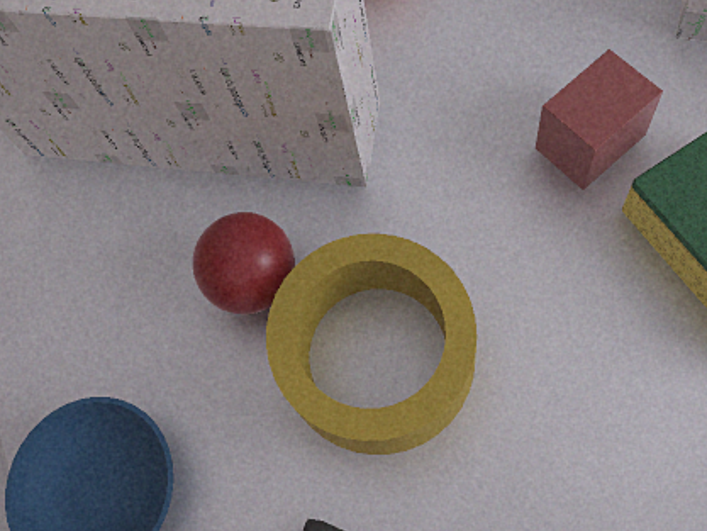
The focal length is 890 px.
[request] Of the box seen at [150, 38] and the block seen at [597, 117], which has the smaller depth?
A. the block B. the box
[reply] B.
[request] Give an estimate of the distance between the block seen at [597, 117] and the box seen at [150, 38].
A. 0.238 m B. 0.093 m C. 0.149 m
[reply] A.
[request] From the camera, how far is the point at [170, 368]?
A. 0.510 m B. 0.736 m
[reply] A.
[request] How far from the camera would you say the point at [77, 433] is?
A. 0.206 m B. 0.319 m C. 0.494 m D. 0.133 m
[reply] C.
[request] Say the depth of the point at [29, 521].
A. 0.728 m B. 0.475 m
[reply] B.
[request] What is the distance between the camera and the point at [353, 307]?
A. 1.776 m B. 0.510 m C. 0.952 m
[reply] B.
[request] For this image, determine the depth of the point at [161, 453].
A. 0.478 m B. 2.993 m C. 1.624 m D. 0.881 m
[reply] A.
